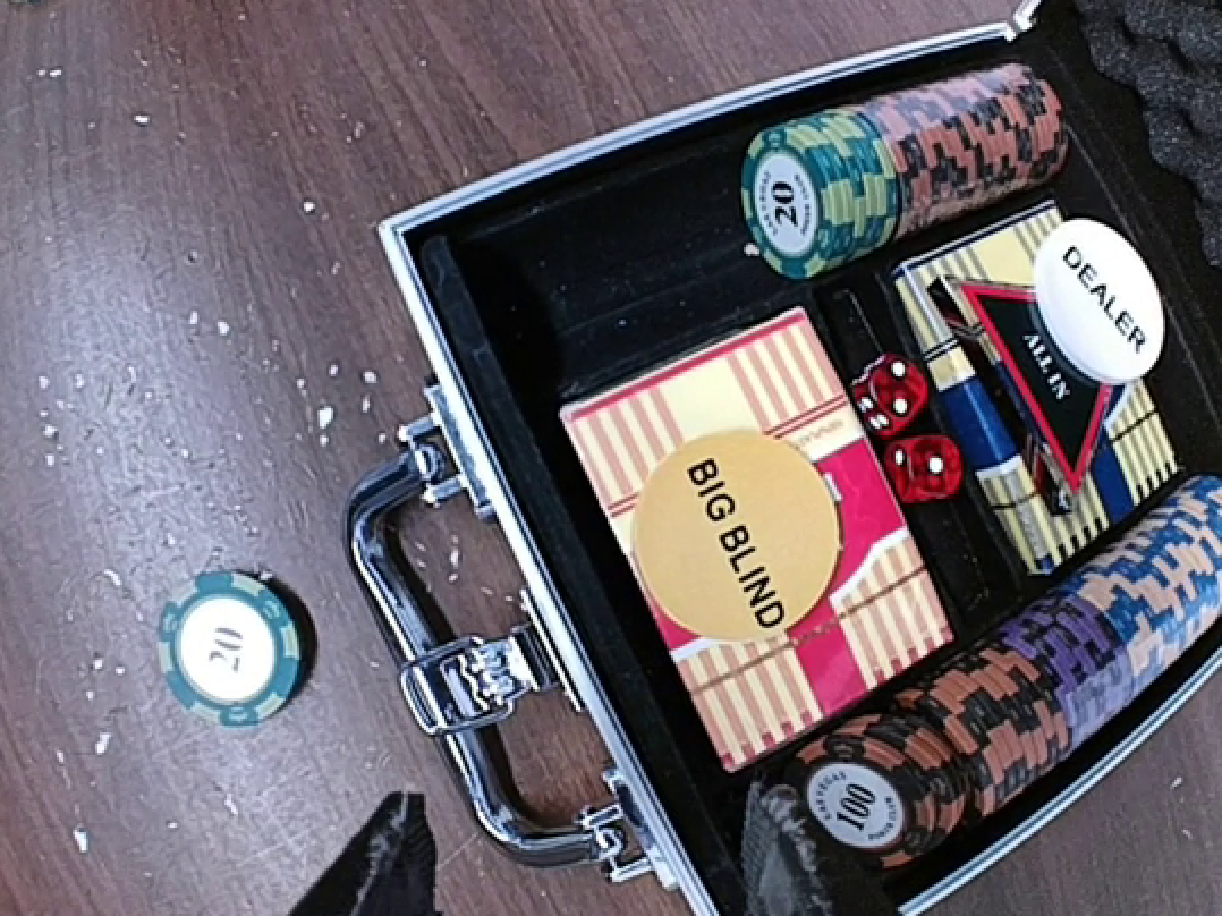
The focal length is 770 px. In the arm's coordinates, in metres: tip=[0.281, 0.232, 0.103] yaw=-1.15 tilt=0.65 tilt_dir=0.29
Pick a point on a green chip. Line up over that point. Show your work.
Green chip: pixel (230, 647)
Going straight down, the gripper lands at: (558, 722)
Error right in the picture ≈ -0.082 m
Error up in the picture ≈ 0.018 m
Picture right, in the arm's axes = (cos(yaw), sin(yaw)) = (cos(-1.15), sin(-1.15)) = (0.408, -0.913)
Picture up, in the arm's axes = (-sin(yaw), cos(yaw)) = (0.913, 0.408)
Move = error right × picture right + error up × picture up = -0.082 × (0.408, -0.913) + 0.018 × (0.913, 0.408) = (-0.017, 0.082) m
Goal = tip + move = (0.281, 0.232) + (-0.017, 0.082) = (0.264, 0.314) m
Length of the move = √((-0.017)² + 0.082²) = 0.084 m
Lined up already (within 0.02 m)? 0.084 ≥ 0.02, so no
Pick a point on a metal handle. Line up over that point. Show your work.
Metal handle: pixel (404, 479)
Going straight down, the gripper lands at: (558, 722)
Error right in the picture ≈ -0.034 m
Error up in the picture ≈ 0.058 m
Picture right, in the arm's axes = (cos(yaw), sin(yaw)) = (cos(-1.15), sin(-1.15)) = (0.408, -0.913)
Picture up, in the arm's axes = (-sin(yaw), cos(yaw)) = (0.913, 0.408)
Move = error right × picture right + error up × picture up = -0.034 × (0.408, -0.913) + 0.058 × (0.913, 0.408) = (0.039, 0.055) m
Goal = tip + move = (0.281, 0.232) + (0.039, 0.055) = (0.320, 0.287) m
Length of the move = √(0.039² + 0.055²) = 0.067 m
Lined up already (within 0.02 m)? 0.067 ≥ 0.02, so no
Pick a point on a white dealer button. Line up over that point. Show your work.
White dealer button: pixel (1100, 307)
Going straight down, the gripper lands at: (558, 722)
Error right in the picture ≈ 0.144 m
Error up in the picture ≈ 0.098 m
Picture right, in the arm's axes = (cos(yaw), sin(yaw)) = (cos(-1.15), sin(-1.15)) = (0.408, -0.913)
Picture up, in the arm's axes = (-sin(yaw), cos(yaw)) = (0.913, 0.408)
Move = error right × picture right + error up × picture up = 0.144 × (0.408, -0.913) + 0.098 × (0.913, 0.408) = (0.148, -0.091) m
Goal = tip + move = (0.281, 0.232) + (0.148, -0.091) = (0.429, 0.141) m
Length of the move = √(0.148² + (-0.091)²) = 0.174 m
Lined up already (within 0.02 m)? 0.174 ≥ 0.02, so no
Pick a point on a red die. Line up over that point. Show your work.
Red die: pixel (889, 393)
Going straight down, the gripper lands at: (558, 722)
Error right in the picture ≈ 0.084 m
Error up in the picture ≈ 0.078 m
Picture right, in the arm's axes = (cos(yaw), sin(yaw)) = (cos(-1.15), sin(-1.15)) = (0.408, -0.913)
Picture up, in the arm's axes = (-sin(yaw), cos(yaw)) = (0.913, 0.408)
Move = error right × picture right + error up × picture up = 0.084 × (0.408, -0.913) + 0.078 × (0.913, 0.408) = (0.105, -0.045) m
Goal = tip + move = (0.281, 0.232) + (0.105, -0.045) = (0.386, 0.187) m
Length of the move = √(0.105² + (-0.045)²) = 0.114 m
Lined up already (within 0.02 m)? 0.114 ≥ 0.02, so no
